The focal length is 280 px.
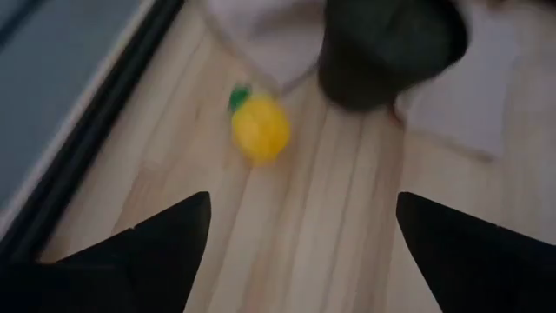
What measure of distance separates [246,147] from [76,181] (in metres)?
0.14

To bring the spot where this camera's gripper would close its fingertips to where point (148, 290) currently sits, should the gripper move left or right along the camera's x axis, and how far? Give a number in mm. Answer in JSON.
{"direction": "left", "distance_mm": 41}

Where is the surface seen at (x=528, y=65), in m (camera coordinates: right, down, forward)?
(0.325, -0.122, 0.364)

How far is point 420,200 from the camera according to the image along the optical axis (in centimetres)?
9.4

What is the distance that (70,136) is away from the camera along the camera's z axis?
0.23m

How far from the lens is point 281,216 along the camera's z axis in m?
0.25

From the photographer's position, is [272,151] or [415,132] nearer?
[272,151]

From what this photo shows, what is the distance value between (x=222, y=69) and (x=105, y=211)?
0.17 metres

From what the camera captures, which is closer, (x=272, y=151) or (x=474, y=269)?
(x=474, y=269)

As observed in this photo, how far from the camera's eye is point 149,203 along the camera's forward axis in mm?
233

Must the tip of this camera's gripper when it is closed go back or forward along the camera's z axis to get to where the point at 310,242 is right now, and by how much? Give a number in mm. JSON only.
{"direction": "forward", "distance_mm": 134}

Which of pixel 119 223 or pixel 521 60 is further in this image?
pixel 521 60

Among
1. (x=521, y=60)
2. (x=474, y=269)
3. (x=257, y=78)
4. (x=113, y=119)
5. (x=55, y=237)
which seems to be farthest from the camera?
(x=521, y=60)

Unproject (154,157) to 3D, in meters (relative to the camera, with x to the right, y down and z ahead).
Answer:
(-0.110, -0.001, 0.246)

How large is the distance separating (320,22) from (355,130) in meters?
0.13

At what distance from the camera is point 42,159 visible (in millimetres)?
221

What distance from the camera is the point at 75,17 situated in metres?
0.28

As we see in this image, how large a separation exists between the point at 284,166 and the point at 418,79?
13.2 cm

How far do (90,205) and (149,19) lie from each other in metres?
0.19

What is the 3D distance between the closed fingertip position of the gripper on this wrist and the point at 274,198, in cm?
14.4

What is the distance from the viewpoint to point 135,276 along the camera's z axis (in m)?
0.06

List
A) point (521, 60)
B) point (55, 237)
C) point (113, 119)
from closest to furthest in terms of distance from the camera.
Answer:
point (55, 237), point (113, 119), point (521, 60)

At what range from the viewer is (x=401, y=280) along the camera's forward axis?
0.25m

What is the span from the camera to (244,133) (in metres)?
0.24

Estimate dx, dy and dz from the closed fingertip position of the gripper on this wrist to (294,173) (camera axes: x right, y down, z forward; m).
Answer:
(0.004, -0.006, 0.153)

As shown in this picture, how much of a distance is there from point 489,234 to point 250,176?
0.20 meters

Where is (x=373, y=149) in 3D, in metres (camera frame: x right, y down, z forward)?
(0.095, -0.010, 0.285)
